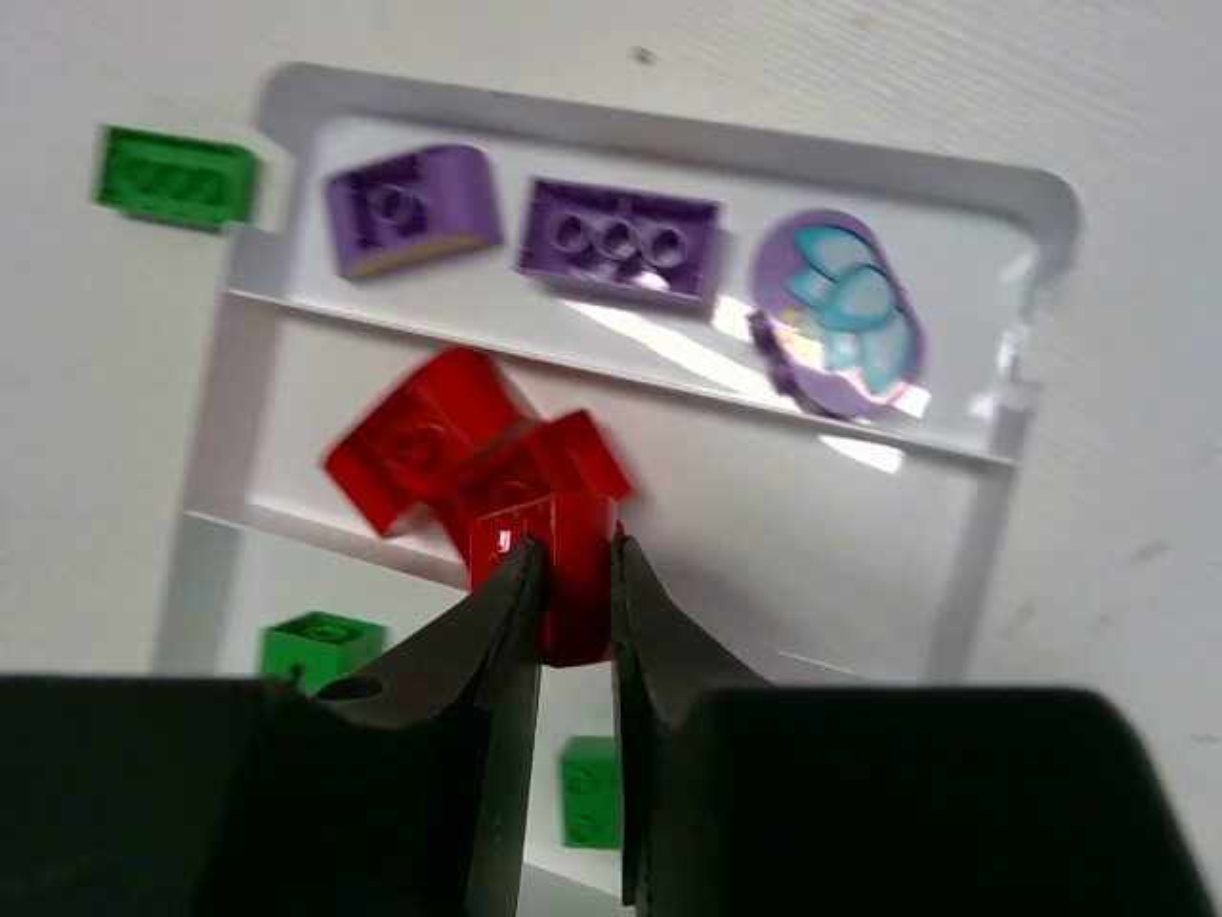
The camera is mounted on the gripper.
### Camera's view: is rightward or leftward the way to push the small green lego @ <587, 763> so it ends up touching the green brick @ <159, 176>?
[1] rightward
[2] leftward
2

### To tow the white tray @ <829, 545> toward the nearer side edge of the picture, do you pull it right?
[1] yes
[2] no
1

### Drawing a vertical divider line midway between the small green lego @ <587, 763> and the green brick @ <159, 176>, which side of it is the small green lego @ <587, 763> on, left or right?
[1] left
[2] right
2

